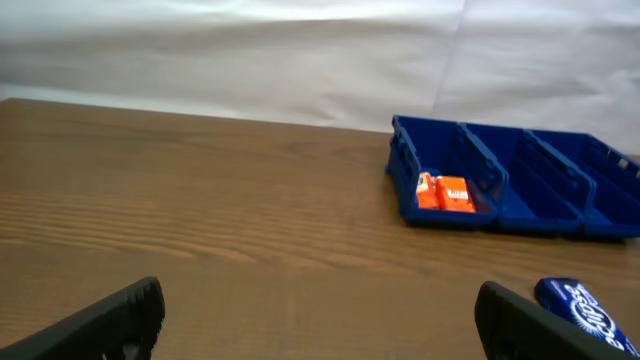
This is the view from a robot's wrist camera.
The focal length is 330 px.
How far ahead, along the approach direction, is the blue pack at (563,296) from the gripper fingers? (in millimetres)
~150 mm

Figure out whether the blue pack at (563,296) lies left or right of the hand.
Right

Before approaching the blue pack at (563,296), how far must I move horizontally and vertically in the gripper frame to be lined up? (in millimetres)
Right 210 mm, down 142 mm

